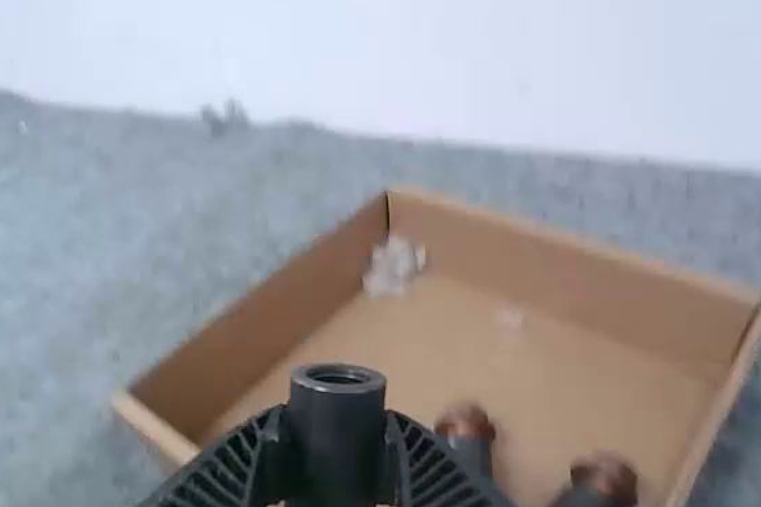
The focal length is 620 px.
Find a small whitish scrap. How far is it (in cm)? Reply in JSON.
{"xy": [394, 262], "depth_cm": 28.4}
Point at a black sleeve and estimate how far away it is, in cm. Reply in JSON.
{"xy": [333, 465], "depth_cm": 11.0}
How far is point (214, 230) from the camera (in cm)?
35.4
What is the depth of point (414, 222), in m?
0.278
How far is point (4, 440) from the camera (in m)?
0.249
